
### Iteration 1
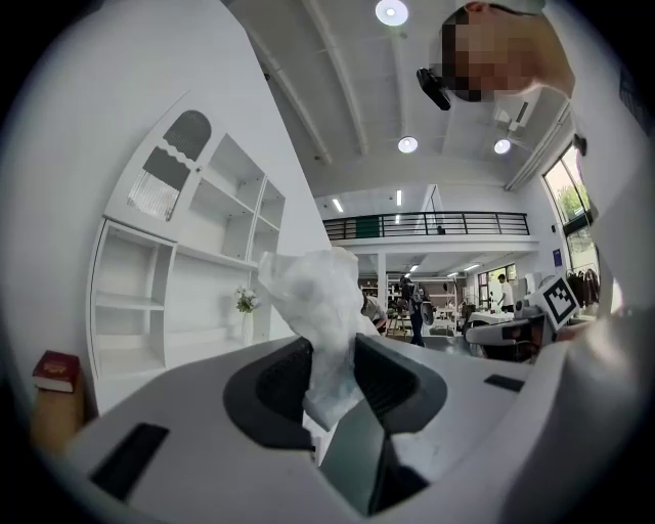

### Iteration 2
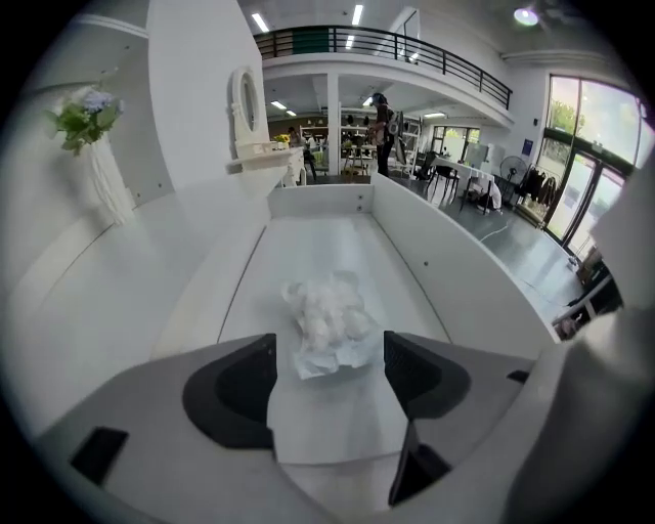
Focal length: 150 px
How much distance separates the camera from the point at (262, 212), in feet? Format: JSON {"estimate_ft": 1}
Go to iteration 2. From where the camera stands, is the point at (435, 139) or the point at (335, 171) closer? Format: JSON {"estimate": "point at (335, 171)"}
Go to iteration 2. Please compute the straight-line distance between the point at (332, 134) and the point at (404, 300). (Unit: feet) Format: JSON {"estimate_ft": 13}
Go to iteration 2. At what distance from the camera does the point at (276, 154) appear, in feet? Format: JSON {"estimate_ft": 3}
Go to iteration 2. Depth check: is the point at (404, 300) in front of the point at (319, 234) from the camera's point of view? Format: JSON {"estimate": true}
